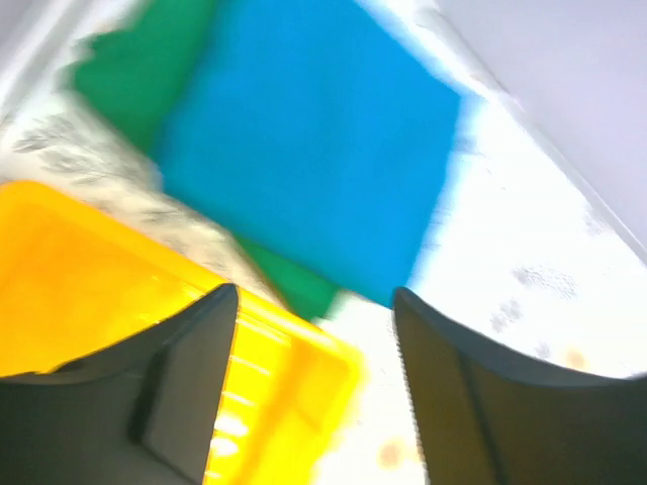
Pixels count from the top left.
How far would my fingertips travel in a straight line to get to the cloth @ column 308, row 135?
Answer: approx. 6.2 in
